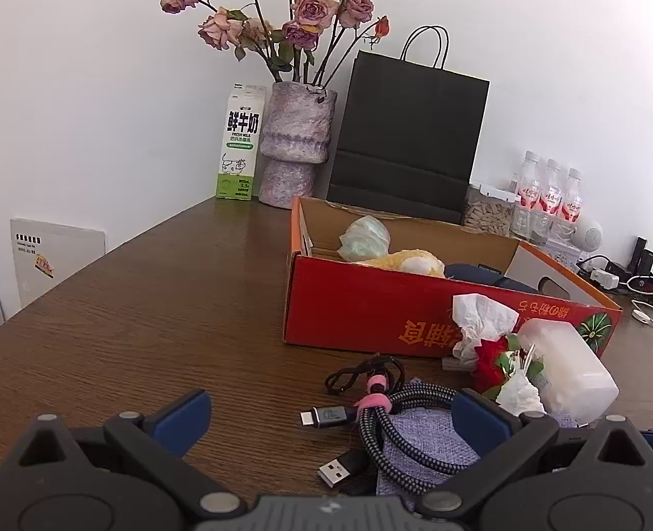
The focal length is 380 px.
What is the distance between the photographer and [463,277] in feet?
1.230

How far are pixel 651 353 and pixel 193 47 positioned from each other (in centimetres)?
104.7

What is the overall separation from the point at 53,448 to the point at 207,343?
19.7 cm

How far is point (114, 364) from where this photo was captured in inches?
8.61

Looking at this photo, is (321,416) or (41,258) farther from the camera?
(41,258)

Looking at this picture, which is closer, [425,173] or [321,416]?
[321,416]

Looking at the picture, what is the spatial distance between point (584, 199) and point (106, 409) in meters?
0.973

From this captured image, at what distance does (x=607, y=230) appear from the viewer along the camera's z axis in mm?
766

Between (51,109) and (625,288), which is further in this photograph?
(51,109)

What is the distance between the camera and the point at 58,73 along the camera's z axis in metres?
0.746

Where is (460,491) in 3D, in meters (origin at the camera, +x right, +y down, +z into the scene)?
(0.025, 0.042, 0.058)

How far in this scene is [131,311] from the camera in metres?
0.283

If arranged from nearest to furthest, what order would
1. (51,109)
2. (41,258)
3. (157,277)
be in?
(157,277)
(51,109)
(41,258)

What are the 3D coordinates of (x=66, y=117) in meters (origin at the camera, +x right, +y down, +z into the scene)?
(-0.696, -0.417, 0.788)

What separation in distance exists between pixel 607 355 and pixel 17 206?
1436 millimetres

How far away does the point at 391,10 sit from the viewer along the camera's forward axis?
670 mm

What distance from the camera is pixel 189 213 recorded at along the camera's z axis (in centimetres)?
58.8

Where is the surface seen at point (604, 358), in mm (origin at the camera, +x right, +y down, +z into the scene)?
(328, 102, 347)

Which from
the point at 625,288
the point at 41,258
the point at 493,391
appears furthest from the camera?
the point at 41,258

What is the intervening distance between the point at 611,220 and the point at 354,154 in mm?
678

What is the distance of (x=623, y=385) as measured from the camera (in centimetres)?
29.3

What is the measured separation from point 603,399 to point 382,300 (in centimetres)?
19.0

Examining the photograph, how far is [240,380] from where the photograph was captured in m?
0.232
